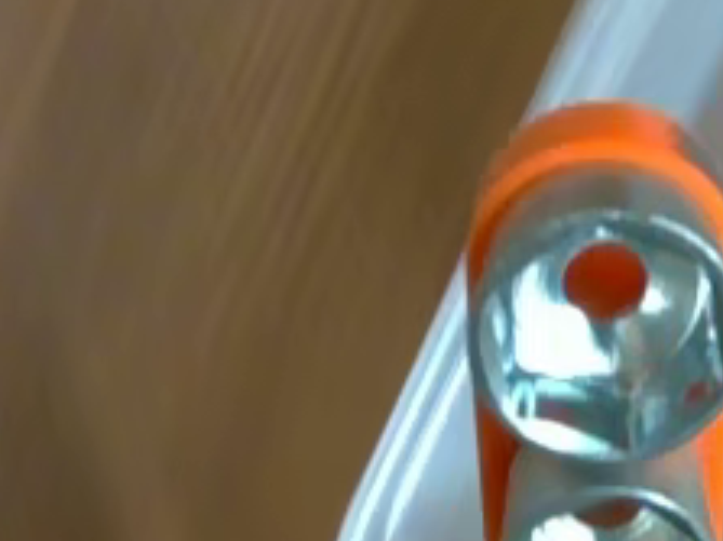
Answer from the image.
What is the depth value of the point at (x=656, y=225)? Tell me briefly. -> The z-distance from the camera to the point at (x=656, y=225) is 6.3 cm.
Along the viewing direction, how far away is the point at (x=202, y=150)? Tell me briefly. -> The range from the camera to the point at (x=202, y=150) is 35.5 cm.
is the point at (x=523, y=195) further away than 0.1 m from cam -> nope
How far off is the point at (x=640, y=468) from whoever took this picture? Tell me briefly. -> Looking through the camera, the point at (x=640, y=468) is about 6.8 cm away.
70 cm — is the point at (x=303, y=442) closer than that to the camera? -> yep
